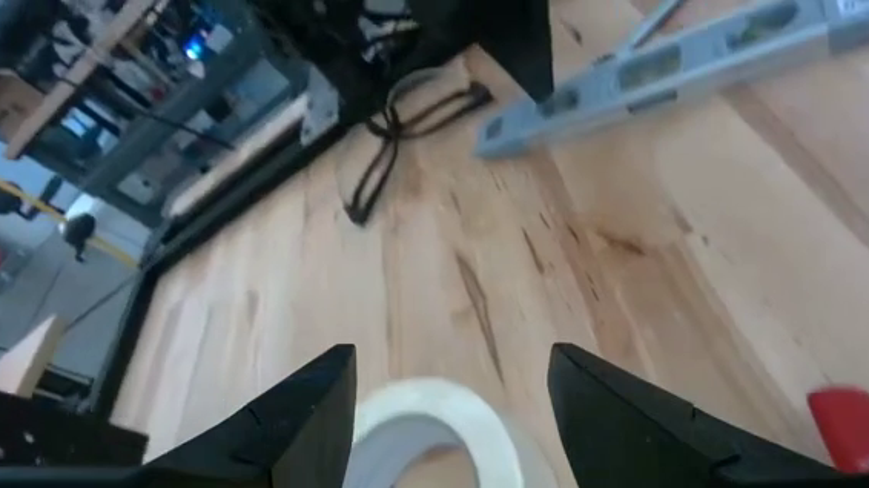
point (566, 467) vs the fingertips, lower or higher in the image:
lower
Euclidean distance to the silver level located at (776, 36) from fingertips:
9.7in
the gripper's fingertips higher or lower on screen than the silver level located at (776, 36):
lower
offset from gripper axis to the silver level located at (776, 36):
6.4in right and 3.4in up
